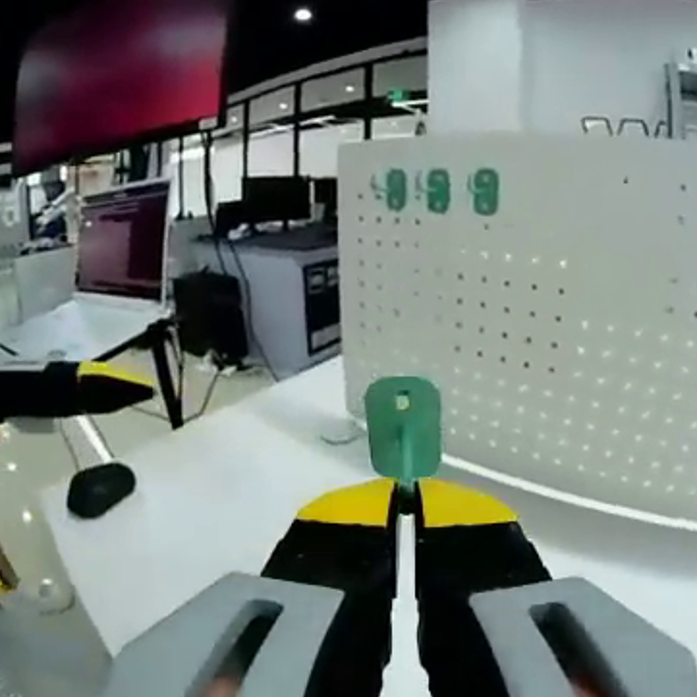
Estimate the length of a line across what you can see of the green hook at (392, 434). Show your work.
Physical size ≈ 2.5 cm
Edges: (367, 434), (441, 434)
Size in pixels = 441 − 367 = 74 px
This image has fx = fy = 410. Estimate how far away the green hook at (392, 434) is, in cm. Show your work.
Distance from the camera = focal length × physical size / size in pixels = 410 × 2.5 / 74 = 13.9 cm
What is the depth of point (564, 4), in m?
2.22
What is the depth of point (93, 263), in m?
0.68
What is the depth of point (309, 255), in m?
2.27
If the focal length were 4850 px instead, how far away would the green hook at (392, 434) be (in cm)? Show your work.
Distance from the camera = focal length × physical size / size in pixels = 4850 × 2.5 / 74 = 163.9 cm
